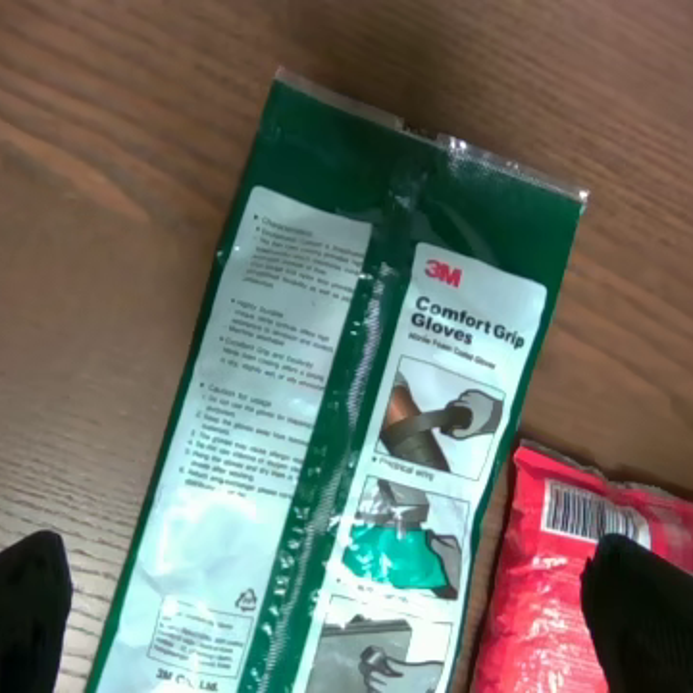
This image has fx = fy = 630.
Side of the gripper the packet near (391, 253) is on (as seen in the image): right
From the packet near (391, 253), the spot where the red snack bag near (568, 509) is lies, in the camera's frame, 6.9 cm to the right, 10.1 cm down and 0.5 cm back.
